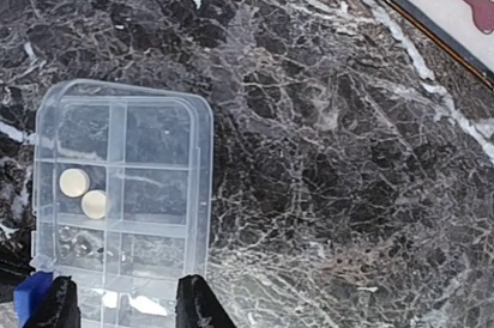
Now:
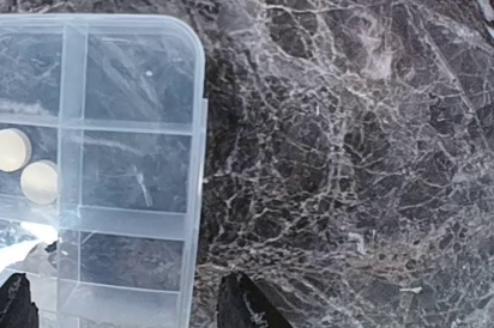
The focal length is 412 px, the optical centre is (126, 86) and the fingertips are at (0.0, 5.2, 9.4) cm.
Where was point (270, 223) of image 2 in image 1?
[250, 233]
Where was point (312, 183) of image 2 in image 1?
[279, 205]
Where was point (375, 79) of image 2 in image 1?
[325, 130]
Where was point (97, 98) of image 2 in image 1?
[133, 149]
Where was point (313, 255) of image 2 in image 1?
[284, 258]
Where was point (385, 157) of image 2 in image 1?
[335, 186]
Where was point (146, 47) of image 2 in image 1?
[164, 114]
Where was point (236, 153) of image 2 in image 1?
[225, 184]
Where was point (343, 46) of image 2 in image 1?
[300, 108]
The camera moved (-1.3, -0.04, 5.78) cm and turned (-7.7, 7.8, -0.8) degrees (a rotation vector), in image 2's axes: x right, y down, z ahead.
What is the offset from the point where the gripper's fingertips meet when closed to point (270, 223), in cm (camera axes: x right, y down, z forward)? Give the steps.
In image 1: (250, 233)
Lens distortion: noticeable, but triangulation still works here
Corrected for the turn = (250, 233) rotated by (7.7, -7.8, 0.8) degrees = (186, 171)
Parallax in x = 186 - 270 = -84 px
Pixels from centre = 186 - 126 = 60 px
Depth = (focal length * move right - pixels from centre * move ahead) / parallax = (412 * (-1.3) - 60 * 5.78) / (-84) = (-535.6 - 346.8) / (-84) = -882.4 / (-84) = 10.5 cm
Right of the camera ≈ 4.0 cm
Down from the camera ≈ 3.8 cm
From the fingertips = (right, down, depth) - fingertips = (4.0, 3.8, 10.5) - (0.0, 5.2, 9.4) = (4.0, -1.4, 1.1) cm
Is that point where the fingertips would close? no
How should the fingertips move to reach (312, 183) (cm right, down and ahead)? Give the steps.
In image 1: (279, 205)
Lens distortion: noticeable, but triangulation still works here
Corrected for the turn = (279, 205) rotated by (7.7, -7.8, 0.8) degrees = (213, 145)
Parallax in x = 213 - 312 = -99 px
Pixels from centre = 213 - 126 = 87 px
Depth = (focal length * move right - pixels from centre * move ahead) / parallax = (412 * (-1.3) - 87 * 5.78) / (-99) = (-535.6 - 502.86) / (-99) = -1038.46 / (-99) = 10.5 cm
Right of the camera ≈ 5.2 cm
Down from the camera ≈ 2.7 cm
From the fingertips = (right, down, depth) - fingertips = (5.2, 2.7, 10.5) - (0.0, 5.2, 9.4) = (5.2, -2.5, 1.1) cm
Is that point where the fingertips would close? no
